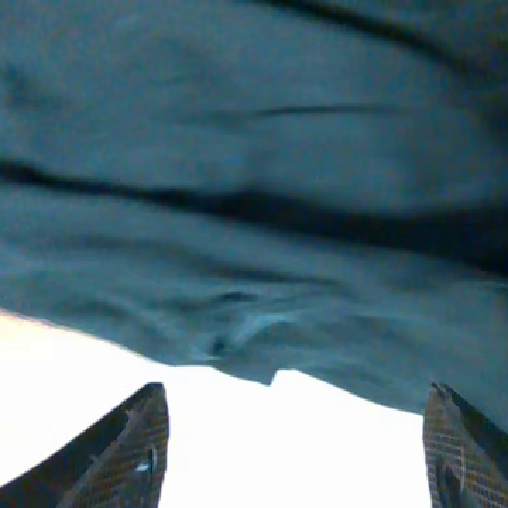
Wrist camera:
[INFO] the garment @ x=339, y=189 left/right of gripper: right
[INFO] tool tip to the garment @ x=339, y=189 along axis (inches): 4.3
